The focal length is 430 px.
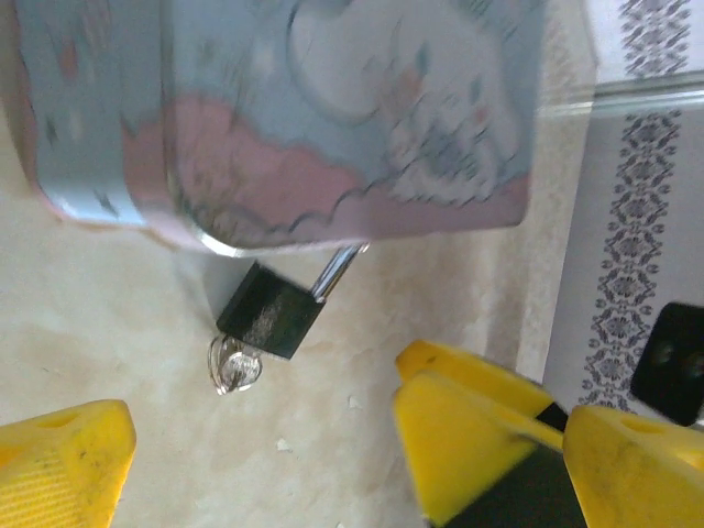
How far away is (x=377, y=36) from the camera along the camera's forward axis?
96mm

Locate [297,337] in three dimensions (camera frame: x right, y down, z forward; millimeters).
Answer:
(-18, 27, 167)

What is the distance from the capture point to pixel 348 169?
0.093m

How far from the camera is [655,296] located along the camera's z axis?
0.594 m

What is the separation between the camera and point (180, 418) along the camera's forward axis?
153 millimetres

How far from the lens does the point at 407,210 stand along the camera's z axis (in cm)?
11.5

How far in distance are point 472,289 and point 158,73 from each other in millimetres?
320

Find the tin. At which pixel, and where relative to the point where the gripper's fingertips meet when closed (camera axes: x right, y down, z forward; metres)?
[330, 109], offset (-0.004, -0.066, -0.007)

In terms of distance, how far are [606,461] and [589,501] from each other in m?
0.012

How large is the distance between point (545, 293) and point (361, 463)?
385 mm

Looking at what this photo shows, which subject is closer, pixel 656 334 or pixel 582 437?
pixel 582 437

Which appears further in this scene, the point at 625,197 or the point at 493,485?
the point at 625,197

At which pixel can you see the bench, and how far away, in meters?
[99, 330], 0.128 meters

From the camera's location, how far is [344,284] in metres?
0.219

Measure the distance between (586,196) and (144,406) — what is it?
0.718 m

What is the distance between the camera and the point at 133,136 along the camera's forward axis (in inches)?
2.69

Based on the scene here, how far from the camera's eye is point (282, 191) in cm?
7.9

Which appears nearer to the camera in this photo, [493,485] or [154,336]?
[493,485]

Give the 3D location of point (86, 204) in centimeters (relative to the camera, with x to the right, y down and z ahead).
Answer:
(-5.7, -1.4, 9.4)
